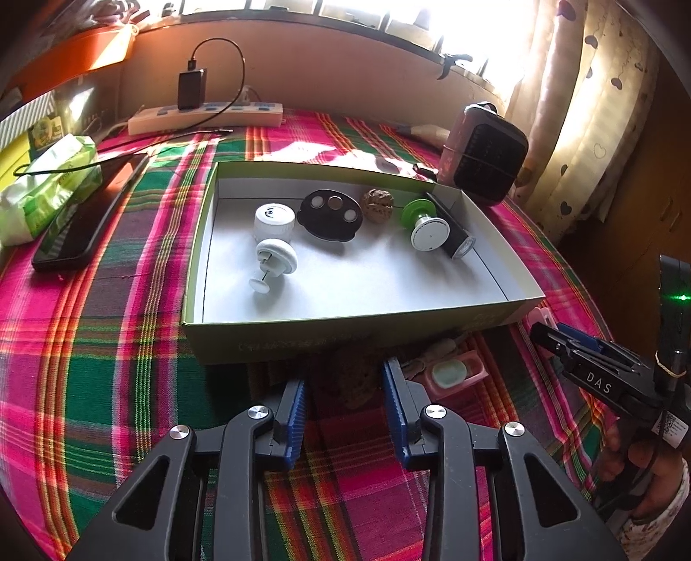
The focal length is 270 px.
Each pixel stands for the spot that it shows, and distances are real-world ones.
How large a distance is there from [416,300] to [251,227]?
0.415ft

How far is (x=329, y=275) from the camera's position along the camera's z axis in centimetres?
16.9

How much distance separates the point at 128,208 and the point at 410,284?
24.0cm

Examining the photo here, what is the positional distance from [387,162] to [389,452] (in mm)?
337

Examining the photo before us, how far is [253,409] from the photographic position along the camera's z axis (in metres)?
0.079

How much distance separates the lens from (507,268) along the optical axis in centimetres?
20.7

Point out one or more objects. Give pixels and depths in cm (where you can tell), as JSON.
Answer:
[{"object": "open green box", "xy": [343, 336], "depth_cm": 12.1}, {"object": "grey heater", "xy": [485, 153], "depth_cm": 26.9}, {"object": "brown walnut", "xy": [345, 381], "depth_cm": 11.4}, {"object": "tissue pack", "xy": [43, 185]}, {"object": "black phone", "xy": [87, 225]}, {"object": "small pink case", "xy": [454, 373], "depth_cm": 12.3}]

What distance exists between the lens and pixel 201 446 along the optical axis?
0.063 m

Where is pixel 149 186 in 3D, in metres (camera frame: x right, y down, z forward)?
(-0.181, -0.099, 0.183)

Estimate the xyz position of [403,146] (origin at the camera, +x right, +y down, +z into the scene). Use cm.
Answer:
(10.4, -26.3, 41.8)

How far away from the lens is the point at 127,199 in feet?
0.546

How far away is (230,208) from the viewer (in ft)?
0.610

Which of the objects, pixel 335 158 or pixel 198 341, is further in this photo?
pixel 335 158

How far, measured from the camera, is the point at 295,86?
1.322 feet

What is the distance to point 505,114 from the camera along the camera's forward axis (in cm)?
42.1

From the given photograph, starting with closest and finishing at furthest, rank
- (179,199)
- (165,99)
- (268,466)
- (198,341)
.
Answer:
(268,466), (198,341), (179,199), (165,99)

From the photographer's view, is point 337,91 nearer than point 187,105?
No

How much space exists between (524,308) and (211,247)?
0.741ft
